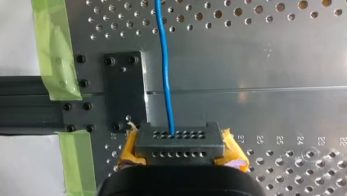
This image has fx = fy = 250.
Q1. Estimate the distance that separates the surface at (331,15) and the surface at (233,49). Measure in millimetres.
A1. roughly 93 mm

Q2. What distance is the surface at (101,93) from the camera at? Measure in millimetres.
A2. roughly 313 mm

Q3. what depth is the surface at (331,15) at
Measure in millimetres.
A3. roughly 231 mm

Q4. Do you think the surface at (282,93) or the surface at (47,28) is closer to the camera?
A4. the surface at (282,93)

Q5. does the surface at (285,181) exceed 500 mm in distance from the camera
Return a boolean.
A5. false

Q6. So how far away from us is the surface at (280,22) in this picture? Measure in millimetres.
A6. roughly 243 mm

Q7. Quick one: depth of the surface at (233,49)? Measure in millimetres.
A7. roughly 260 mm

